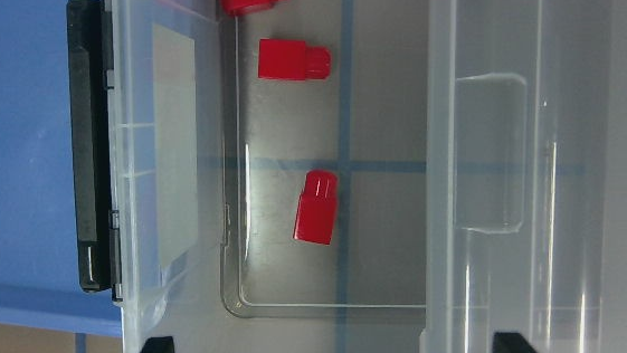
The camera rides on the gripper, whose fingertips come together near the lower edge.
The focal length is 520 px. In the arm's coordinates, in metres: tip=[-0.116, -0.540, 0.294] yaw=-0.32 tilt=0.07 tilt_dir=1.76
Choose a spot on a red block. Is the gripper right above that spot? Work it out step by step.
Red block: pixel (317, 199)
Where the gripper would land: (319, 213)
Offset right in the image ~ -0.001 m
Offset up in the image ~ 0.011 m
Image right, in the arm's axes = (cos(yaw), sin(yaw)) = (cos(-0.32), sin(-0.32)) = (0.949, -0.315)
Image up, in the arm's axes = (-sin(yaw), cos(yaw)) = (0.315, 0.949)
Move = offset right * image right + offset up * image up = -0.001 * (0.949, -0.315) + 0.011 * (0.315, 0.949) = (0.003, 0.011) m
Target = tip + move = (-0.116, -0.540) + (0.003, 0.011) = (-0.113, -0.529) m
Distance to move = sqrt(0.003**2 + 0.011**2) = 0.011 m
Lined up (within 0.02 m)? 0.011 < 0.02, so yes
